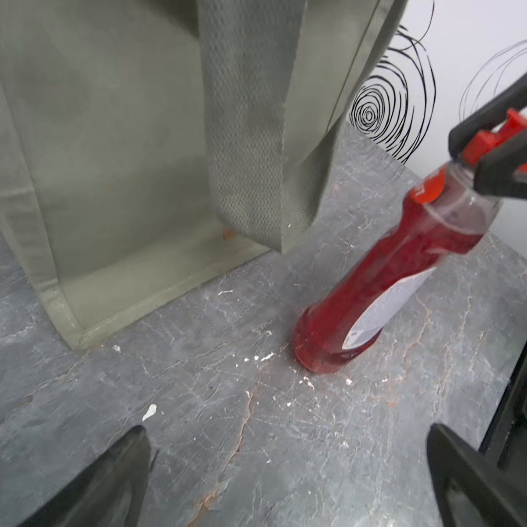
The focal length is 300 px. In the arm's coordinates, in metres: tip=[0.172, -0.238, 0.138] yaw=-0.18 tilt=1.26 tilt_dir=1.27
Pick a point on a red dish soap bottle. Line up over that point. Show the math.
Red dish soap bottle: at (379, 282)
Where the gripper would land: (215, 500)
Gap right in the picture ≈ 0.067 m
Gap up in the picture ≈ 0.091 m
Picture right, in the arm's axes = (cos(yaw), sin(yaw)) = (cos(-0.18), sin(-0.18)) = (0.984, -0.179)
Picture up, in the arm's axes = (-sin(yaw), cos(yaw)) = (0.179, 0.984)
Move = gap right * picture right + gap up * picture up = 0.067 * (0.984, -0.179) + 0.091 * (0.179, 0.984) = (0.082, 0.078) m
Goal = tip + move = (0.172, -0.238) + (0.082, 0.078) = (0.254, -0.160) m
Distance to move = sqrt(0.082^2 + 0.078^2) = 0.113 m
Lined up before the move (within 0.02 m)? 0.113 >= 0.02, so no
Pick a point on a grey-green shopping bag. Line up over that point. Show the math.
Grey-green shopping bag: at (119, 137)
Where the gripper would land: (215, 500)
Gap right in the picture ≈ -0.091 m
Gap up in the picture ≈ 0.113 m
Picture right, in the arm's axes = (cos(yaw), sin(yaw)) = (cos(-0.18), sin(-0.18)) = (0.984, -0.179)
Picture up, in the arm's axes = (-sin(yaw), cos(yaw)) = (0.179, 0.984)
Move = gap right * picture right + gap up * picture up = -0.091 * (0.984, -0.179) + 0.113 * (0.179, 0.984) = (-0.069, 0.127) m
Goal = tip + move = (0.172, -0.238) + (-0.069, 0.127) = (0.103, -0.111) m
Distance to move = sqrt((-0.069)^2 + 0.127^2) = 0.145 m
Lined up before the move (within 0.02 m)? 0.145 >= 0.02, so no
